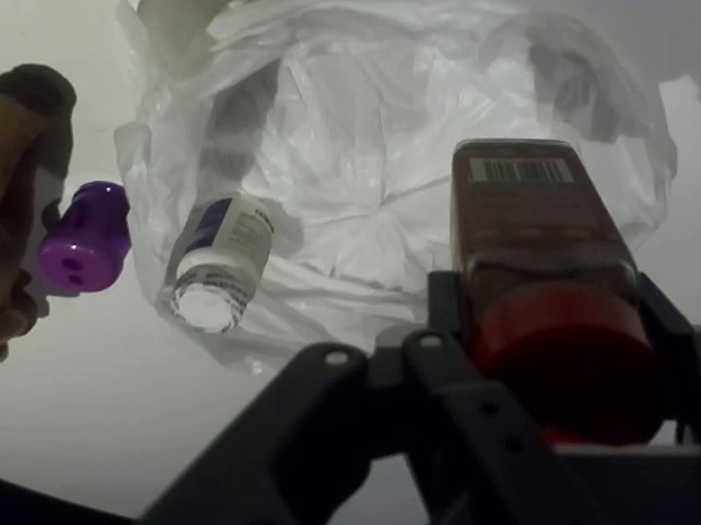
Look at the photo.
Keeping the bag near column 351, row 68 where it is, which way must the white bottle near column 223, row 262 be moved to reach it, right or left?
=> right
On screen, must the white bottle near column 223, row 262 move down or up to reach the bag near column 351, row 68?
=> up
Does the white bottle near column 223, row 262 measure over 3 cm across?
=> yes
